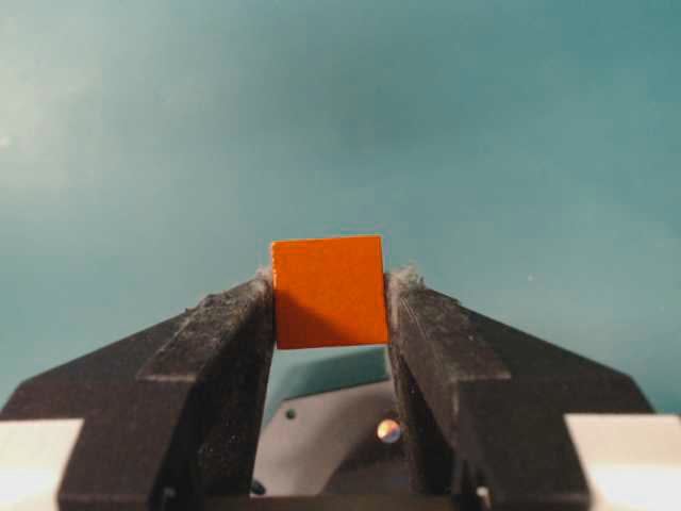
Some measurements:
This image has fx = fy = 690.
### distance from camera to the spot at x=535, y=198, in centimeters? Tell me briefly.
34.9 centimetres or so.

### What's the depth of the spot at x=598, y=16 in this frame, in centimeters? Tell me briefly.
35.1 centimetres.

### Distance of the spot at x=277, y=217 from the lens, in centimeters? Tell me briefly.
35.8 centimetres, roughly.

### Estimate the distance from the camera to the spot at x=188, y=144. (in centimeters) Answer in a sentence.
It's 36.4 centimetres away.

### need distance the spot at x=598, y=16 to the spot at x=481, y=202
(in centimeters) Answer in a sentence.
My estimate is 11.2 centimetres.

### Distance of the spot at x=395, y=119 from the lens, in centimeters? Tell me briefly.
About 35.6 centimetres.

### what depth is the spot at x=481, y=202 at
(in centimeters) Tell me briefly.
Around 35.1 centimetres.

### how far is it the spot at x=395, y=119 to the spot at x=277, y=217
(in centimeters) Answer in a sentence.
It comes to 7.9 centimetres.

